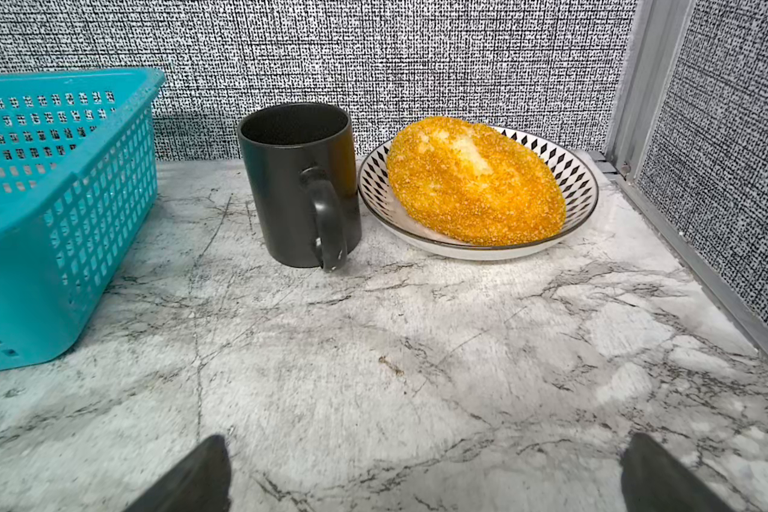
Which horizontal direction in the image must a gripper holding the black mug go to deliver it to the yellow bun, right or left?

right

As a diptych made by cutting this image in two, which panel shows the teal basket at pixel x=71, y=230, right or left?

left

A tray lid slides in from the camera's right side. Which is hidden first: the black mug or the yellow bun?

the yellow bun

